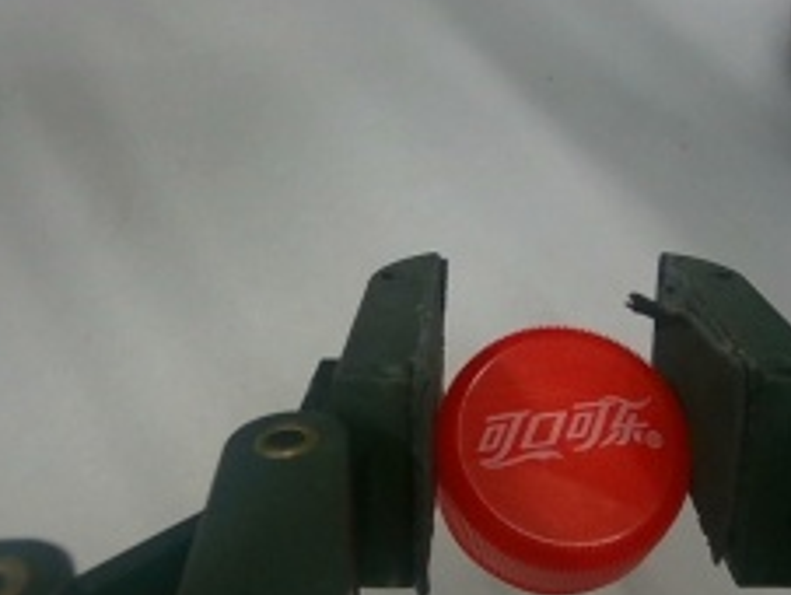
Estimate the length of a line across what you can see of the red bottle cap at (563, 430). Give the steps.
Actual size ≈ 2.9 cm
Edges: (563, 327), (563, 593)
Size in pixels = 593 - 327 = 266 px
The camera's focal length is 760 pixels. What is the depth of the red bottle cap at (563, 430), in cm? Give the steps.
Distance from the camera = focal length * actual size / size in pixels = 760 * 2.9 / 266 = 8.3 cm
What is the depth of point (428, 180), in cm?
17.8
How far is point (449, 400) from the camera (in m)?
0.09
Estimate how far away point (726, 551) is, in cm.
8.0
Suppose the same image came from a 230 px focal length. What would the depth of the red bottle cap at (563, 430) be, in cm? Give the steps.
Distance from the camera = focal length * actual size / size in pixels = 230 * 2.9 / 266 = 2.5 cm
